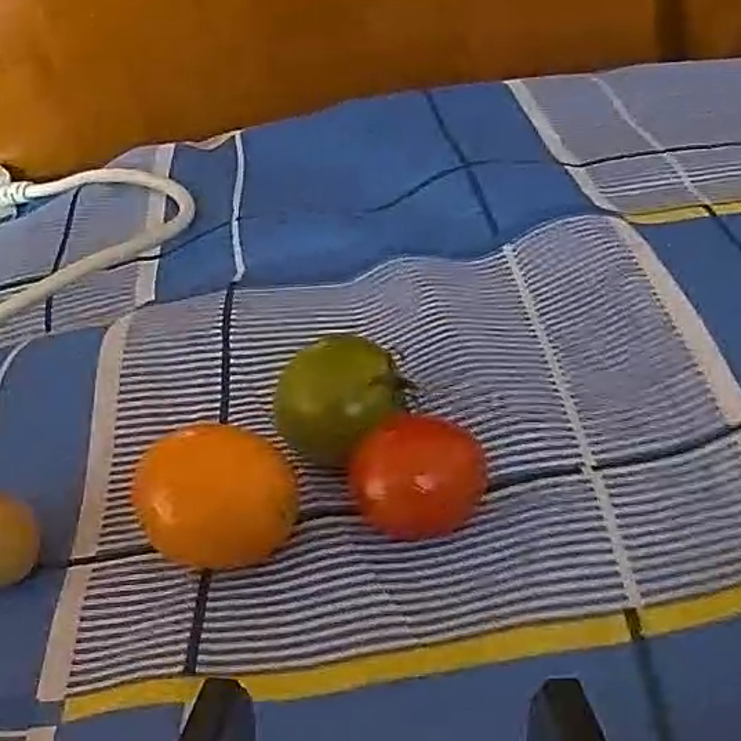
<question>Estimate the red tomato at (x=410, y=472)'s real width, not how big it looks in the image. I need it in m. Number only.</question>
<answer>0.031</answer>
<question>Estimate, in the real 3D scene, the distance from the orange fruit at (x=211, y=490) to the green tomato at (x=341, y=385). I need it in m. Number only.</question>
<answer>0.041</answer>
<question>Please tell me the depth of the red tomato at (x=410, y=472) as seen from the camera. I need it in m. Number only.</question>
<answer>0.186</answer>
